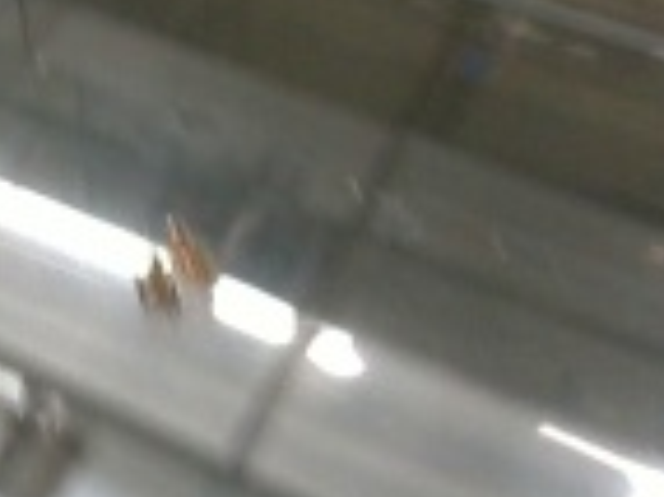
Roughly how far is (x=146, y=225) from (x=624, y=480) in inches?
4.84

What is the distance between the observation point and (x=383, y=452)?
0.23 m

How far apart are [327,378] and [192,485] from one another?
111 millimetres

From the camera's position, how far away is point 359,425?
9.05 inches

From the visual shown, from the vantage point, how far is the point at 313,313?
244mm

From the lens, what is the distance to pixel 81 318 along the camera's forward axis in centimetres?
23.5

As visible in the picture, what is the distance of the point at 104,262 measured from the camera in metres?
0.24

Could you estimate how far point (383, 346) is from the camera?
0.24 meters

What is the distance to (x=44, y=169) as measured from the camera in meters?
0.25

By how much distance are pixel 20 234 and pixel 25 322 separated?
26 millimetres

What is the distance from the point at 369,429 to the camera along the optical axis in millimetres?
230

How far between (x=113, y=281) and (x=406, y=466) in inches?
3.18

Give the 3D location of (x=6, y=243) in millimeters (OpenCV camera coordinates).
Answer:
(-81, -1, 244)

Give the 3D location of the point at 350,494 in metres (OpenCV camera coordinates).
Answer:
(0.003, 0.052, 0.220)

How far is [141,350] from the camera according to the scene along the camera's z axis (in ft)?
0.76

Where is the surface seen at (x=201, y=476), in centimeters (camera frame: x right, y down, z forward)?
(-1.6, 2.7, 12.2)
